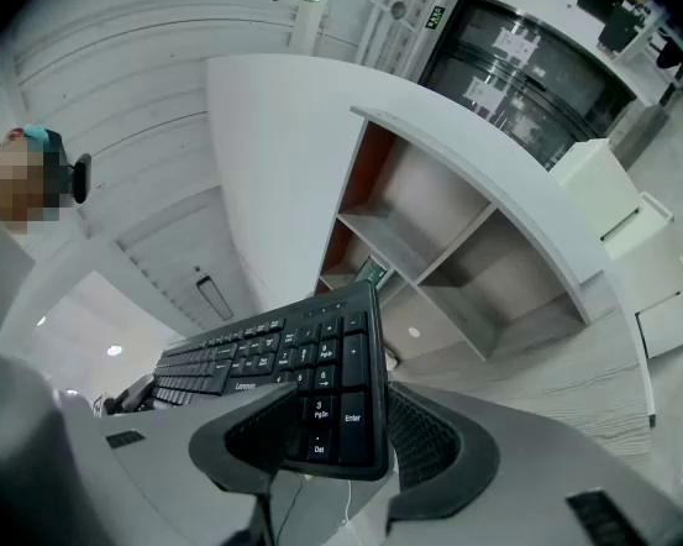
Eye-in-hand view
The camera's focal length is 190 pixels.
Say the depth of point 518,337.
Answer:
about 250 millimetres
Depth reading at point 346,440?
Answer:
about 78 millimetres
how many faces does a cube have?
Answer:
six
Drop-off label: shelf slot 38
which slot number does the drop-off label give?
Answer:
slot 38
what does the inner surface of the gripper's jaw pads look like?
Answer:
It's black with a fine, bumpy grid-like texture.
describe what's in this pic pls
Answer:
A gripper's wide-angle view of its jaws around the end of a black Lenovo keyboard, with an open wooden shelf unit, a white ceiling and a partly visible person with a pixelated face in the background.
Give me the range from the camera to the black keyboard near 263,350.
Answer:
about 135 millimetres
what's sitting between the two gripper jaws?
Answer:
a black keyboard
